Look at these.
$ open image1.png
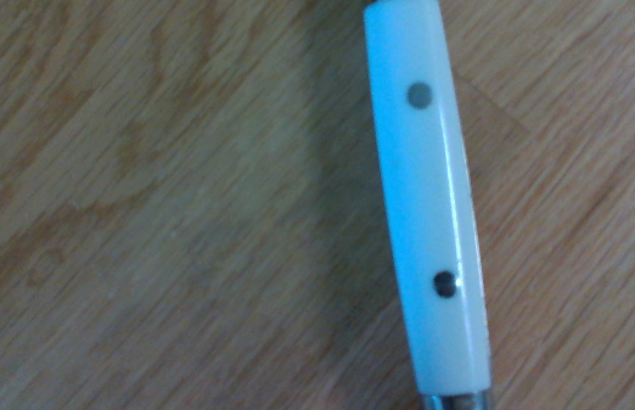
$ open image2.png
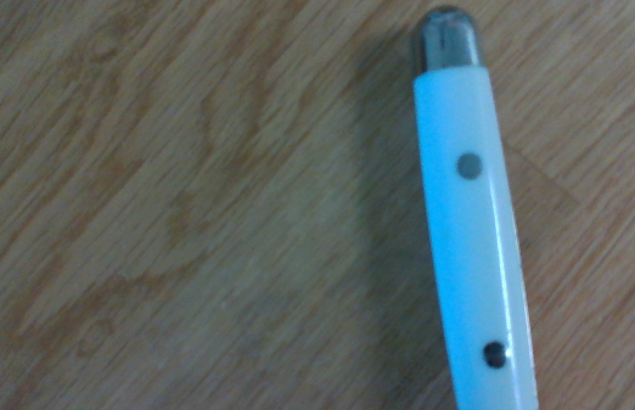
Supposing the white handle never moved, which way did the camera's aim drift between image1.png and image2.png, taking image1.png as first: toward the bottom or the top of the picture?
the top
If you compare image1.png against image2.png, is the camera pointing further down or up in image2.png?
up
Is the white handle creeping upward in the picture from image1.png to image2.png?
no
